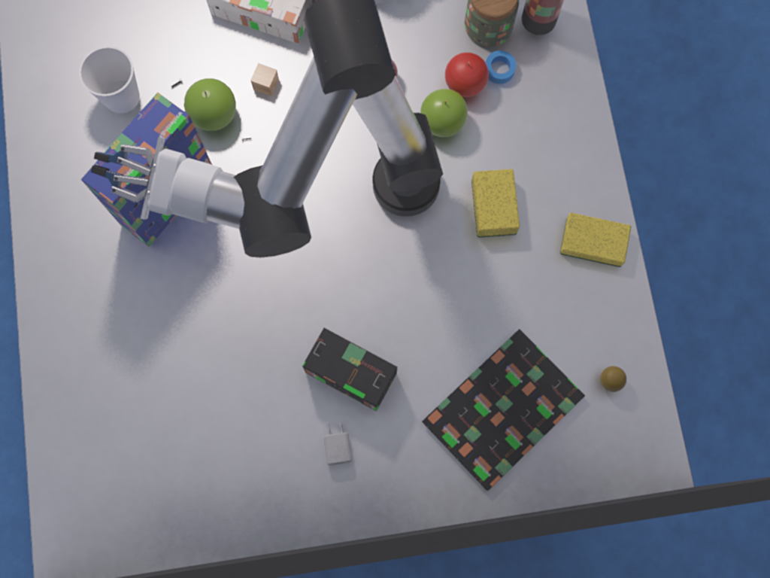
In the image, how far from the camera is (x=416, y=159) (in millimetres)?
1395

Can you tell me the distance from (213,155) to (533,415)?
65.9 cm

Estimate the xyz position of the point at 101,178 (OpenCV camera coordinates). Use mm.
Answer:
(-394, -153, 1353)

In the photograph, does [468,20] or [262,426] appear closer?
[262,426]

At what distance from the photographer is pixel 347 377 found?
143.6cm

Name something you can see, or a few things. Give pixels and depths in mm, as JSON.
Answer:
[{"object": "cup", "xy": [110, 78], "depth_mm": 1606}]

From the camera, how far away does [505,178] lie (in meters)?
1.54

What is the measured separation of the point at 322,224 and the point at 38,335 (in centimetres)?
47.5

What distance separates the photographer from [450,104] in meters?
1.54

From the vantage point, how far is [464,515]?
1459mm

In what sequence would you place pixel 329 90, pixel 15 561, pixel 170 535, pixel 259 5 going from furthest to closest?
1. pixel 15 561
2. pixel 259 5
3. pixel 170 535
4. pixel 329 90

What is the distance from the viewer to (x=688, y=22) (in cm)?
269.8

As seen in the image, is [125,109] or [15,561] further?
[15,561]

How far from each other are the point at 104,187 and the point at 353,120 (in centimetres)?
44.4

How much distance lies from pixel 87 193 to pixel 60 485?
464 millimetres

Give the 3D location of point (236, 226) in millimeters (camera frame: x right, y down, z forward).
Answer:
(-180, -75, 1186)

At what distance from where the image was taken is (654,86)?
2.65 m

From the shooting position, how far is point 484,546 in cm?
236.5
